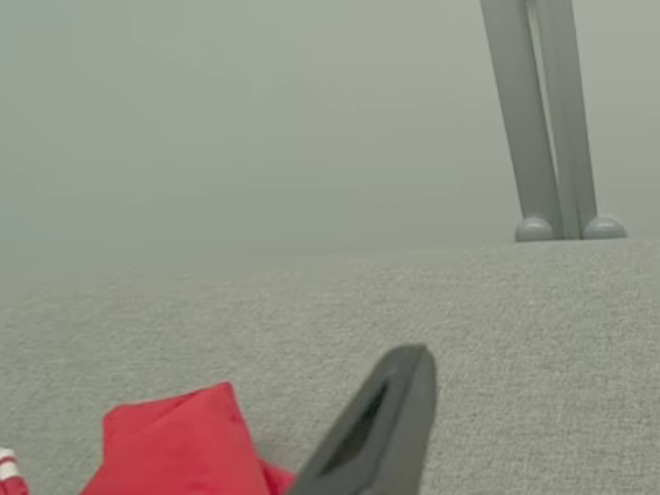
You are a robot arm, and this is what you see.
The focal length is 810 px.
- distance from camera to pixel (455, 43): 28.6 inches
- straight-line distance pixel (382, 28) to pixel (455, 43): 2.6 inches
- distance from pixel (497, 35) to pixel (409, 127): 5.0 inches
